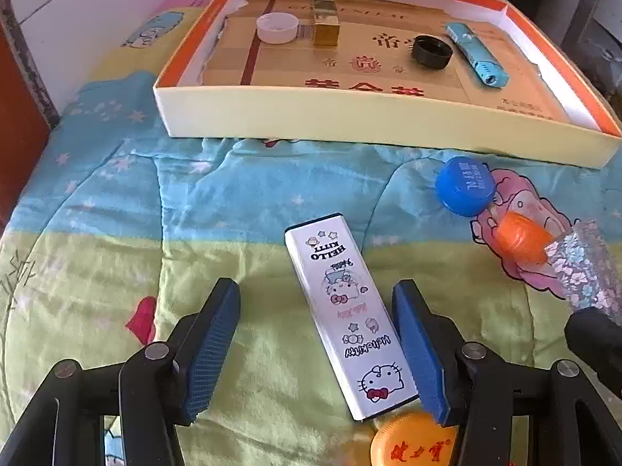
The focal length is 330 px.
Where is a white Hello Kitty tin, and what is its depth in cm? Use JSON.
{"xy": [352, 321], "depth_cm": 11.0}
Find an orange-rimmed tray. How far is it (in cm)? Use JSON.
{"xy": [379, 125], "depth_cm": 16.1}
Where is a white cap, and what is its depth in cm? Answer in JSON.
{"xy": [278, 28], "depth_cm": 21.6}
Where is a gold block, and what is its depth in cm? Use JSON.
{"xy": [325, 20], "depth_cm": 21.2}
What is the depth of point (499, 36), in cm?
28.3
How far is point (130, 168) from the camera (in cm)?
15.4
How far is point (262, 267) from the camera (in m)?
0.130
